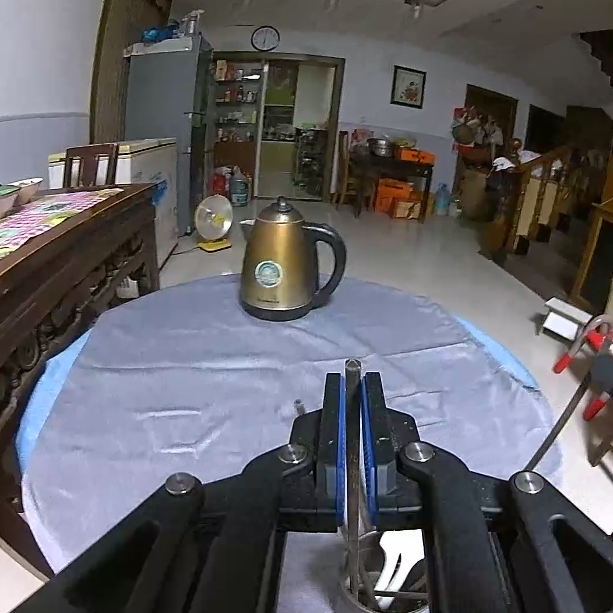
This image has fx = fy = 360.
[INFO] round grey-clothed table (x, y): (208, 368)
[INFO] pixel of the gold electric kettle: (284, 264)
[INFO] white spoon (x, y): (399, 567)
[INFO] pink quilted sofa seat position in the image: not in the image
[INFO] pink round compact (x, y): can't see any pink round compact
